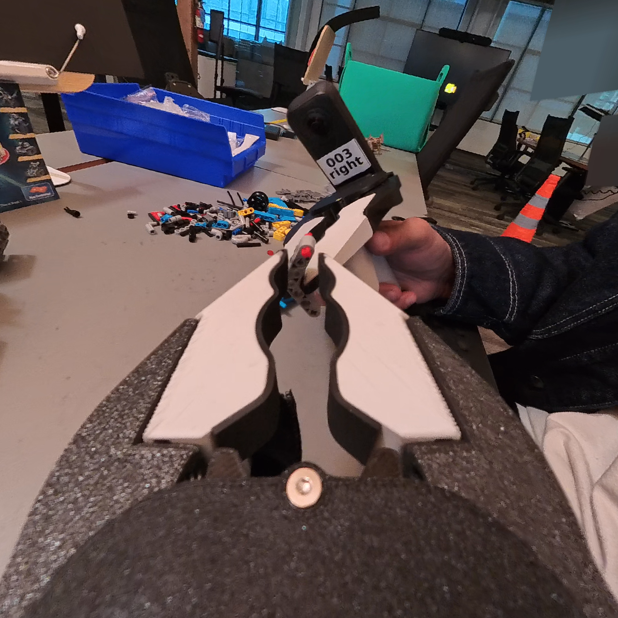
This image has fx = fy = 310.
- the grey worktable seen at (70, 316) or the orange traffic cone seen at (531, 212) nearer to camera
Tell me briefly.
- The grey worktable is closest.
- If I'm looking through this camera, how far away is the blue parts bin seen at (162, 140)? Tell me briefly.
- Estimated at 0.489 metres.
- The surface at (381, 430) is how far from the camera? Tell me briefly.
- It's about 0.067 metres away.
